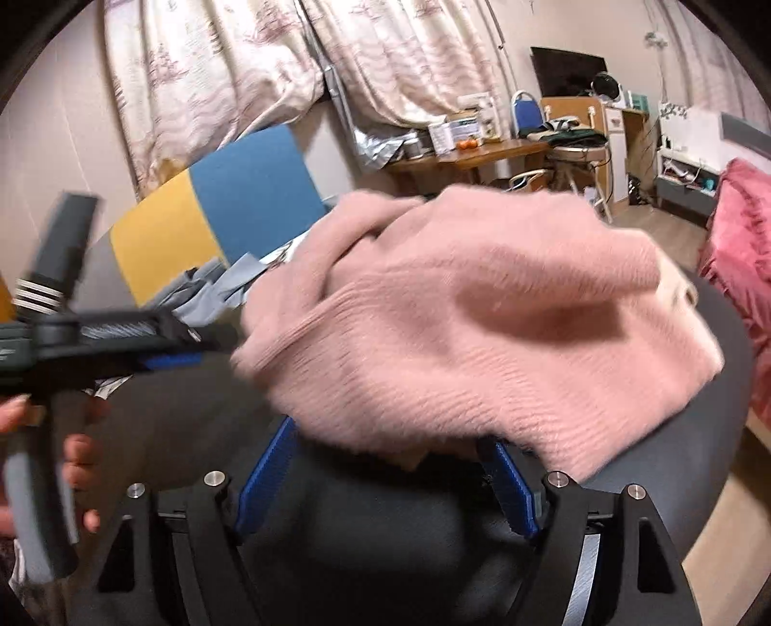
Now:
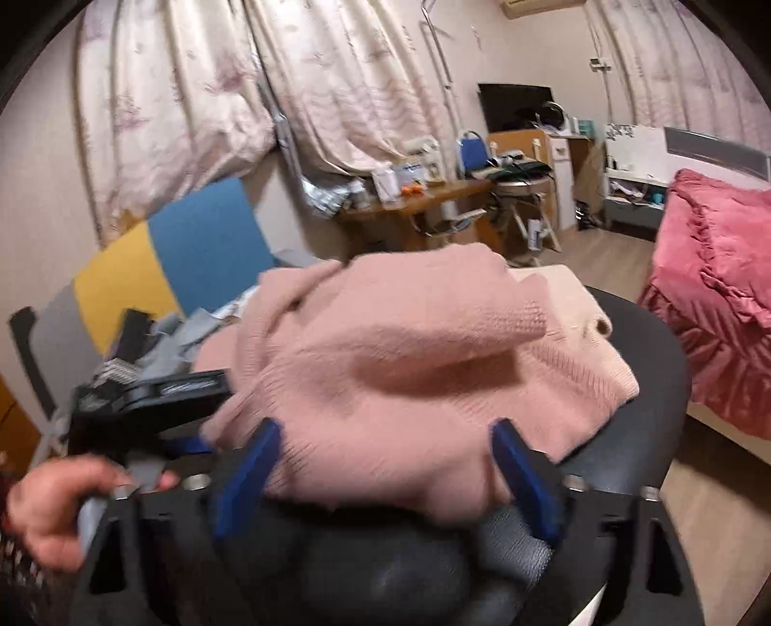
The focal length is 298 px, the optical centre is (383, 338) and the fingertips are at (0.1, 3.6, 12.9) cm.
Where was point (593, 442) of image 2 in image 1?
[681, 414]
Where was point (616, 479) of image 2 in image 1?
[696, 460]
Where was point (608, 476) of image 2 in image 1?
[690, 454]
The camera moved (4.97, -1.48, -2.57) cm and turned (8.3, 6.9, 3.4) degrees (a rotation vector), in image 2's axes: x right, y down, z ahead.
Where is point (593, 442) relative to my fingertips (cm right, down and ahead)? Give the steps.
Same point in image 1: (681, 414)
Lens distortion: too large to triangulate
Depth ~ 16.9 cm
Right of the camera ~ 15.4 cm
Down from the camera ~ 7.6 cm
From the fingertips = (right, down, depth) - fingertips = (15.4, 7.6, 16.9) - (0.1, 3.6, 12.9) = (15.3, 4.0, 4.0) cm
Would closing now pinch that exact spot? no
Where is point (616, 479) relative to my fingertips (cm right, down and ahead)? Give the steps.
Same point in image 1: (696, 460)
Lens distortion: too large to triangulate
Depth ~ 14.0 cm
Right of the camera ~ 16.0 cm
Down from the camera ~ 9.7 cm
From the fingertips = (right, down, depth) - fingertips = (16.0, 9.7, 14.0) - (0.1, 3.6, 12.9) = (15.9, 6.1, 1.1) cm
Would closing now pinch that exact spot? no
